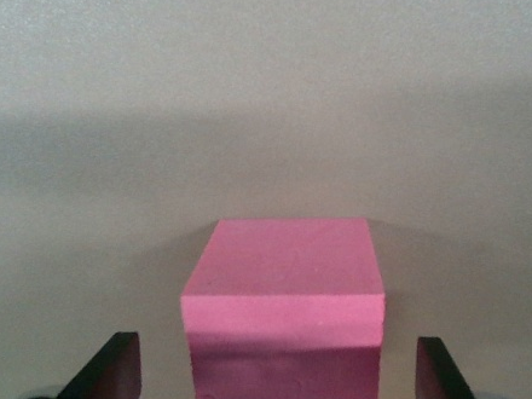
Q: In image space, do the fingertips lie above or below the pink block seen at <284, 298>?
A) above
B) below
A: B
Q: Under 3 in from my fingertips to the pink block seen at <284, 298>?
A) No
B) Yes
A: B
